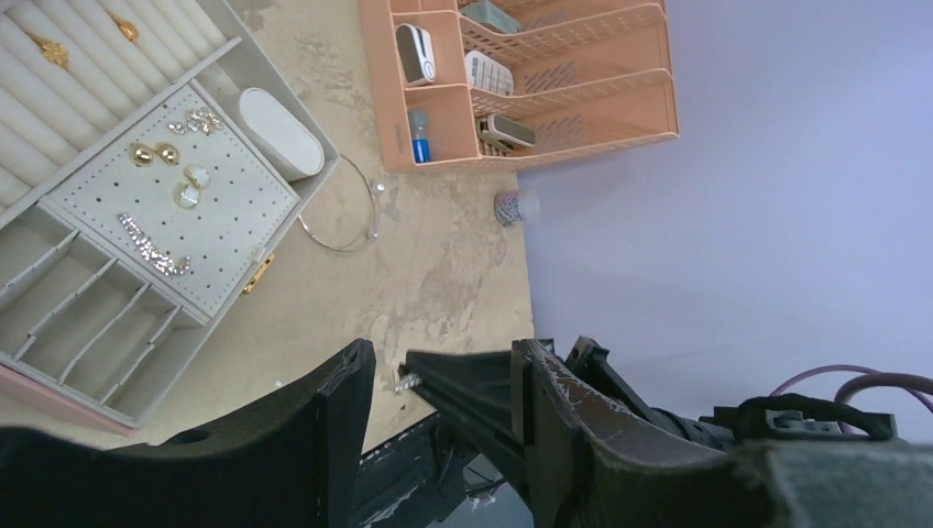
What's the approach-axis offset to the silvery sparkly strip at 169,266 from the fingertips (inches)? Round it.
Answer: Approx. 4 inches
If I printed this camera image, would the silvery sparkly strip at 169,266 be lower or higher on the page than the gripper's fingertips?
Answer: Higher
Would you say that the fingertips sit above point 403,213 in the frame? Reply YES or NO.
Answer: NO
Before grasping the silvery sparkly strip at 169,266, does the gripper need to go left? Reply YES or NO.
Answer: YES
